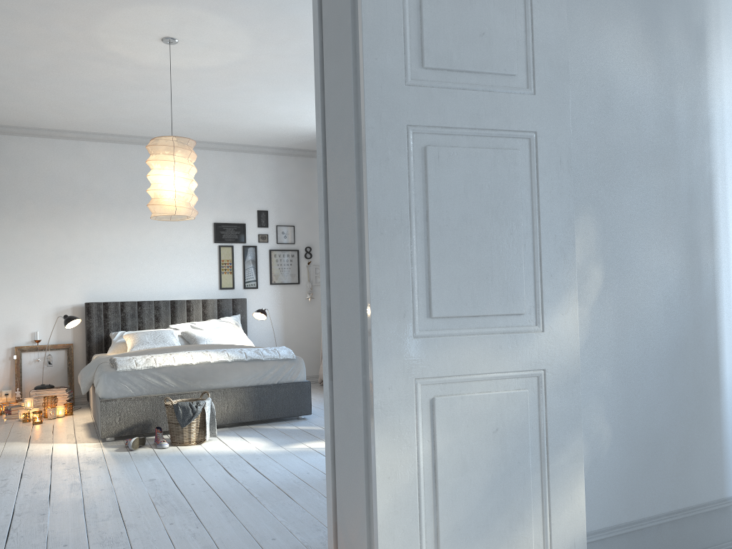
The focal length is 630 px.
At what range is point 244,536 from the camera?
2.71 meters

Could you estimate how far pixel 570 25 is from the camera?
2.20 metres

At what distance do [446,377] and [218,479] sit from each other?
7.37 feet

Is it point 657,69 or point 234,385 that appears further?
point 234,385

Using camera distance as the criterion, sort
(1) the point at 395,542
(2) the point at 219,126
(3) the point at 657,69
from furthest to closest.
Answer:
(2) the point at 219,126 > (3) the point at 657,69 > (1) the point at 395,542

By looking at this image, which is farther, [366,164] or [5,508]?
[5,508]

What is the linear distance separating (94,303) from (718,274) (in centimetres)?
579

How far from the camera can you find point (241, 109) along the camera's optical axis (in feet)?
19.6

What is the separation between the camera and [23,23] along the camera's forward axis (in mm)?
4049

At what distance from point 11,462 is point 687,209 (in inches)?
165

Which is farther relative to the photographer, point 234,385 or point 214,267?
point 214,267

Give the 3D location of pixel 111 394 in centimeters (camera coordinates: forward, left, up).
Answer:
(467, 187, -80)

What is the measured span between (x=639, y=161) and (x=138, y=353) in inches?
177

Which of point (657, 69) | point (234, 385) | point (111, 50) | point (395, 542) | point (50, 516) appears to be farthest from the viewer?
point (234, 385)

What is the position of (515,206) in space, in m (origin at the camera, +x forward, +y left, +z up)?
(1.89, -0.45, 0.24)

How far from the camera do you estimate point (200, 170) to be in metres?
7.18

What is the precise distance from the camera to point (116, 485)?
11.6ft

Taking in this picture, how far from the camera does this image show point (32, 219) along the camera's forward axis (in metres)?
6.43

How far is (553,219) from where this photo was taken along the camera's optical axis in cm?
193

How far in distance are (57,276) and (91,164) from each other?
1.23 m

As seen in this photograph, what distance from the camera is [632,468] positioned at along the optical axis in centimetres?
226

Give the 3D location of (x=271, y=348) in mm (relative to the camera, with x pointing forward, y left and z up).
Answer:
(5438, 806, -535)

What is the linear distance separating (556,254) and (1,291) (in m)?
6.06
